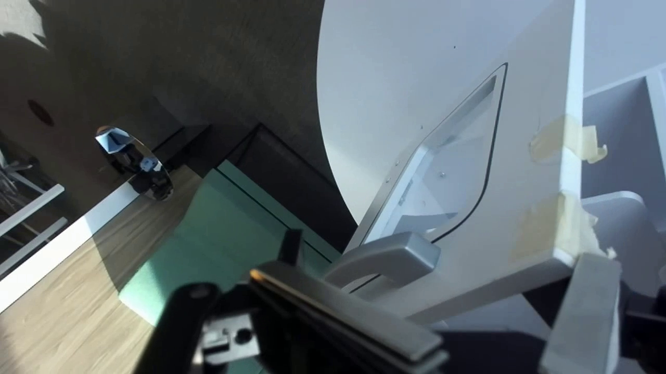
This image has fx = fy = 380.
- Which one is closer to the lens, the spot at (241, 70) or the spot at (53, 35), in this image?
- The spot at (241, 70).
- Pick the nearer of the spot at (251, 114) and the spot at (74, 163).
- The spot at (251, 114).
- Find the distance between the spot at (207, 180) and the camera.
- 1.57 m.
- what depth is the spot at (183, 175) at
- 2.25 m.
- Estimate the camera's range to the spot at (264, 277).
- 0.10 m.
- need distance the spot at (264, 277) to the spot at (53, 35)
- 2.64 m.
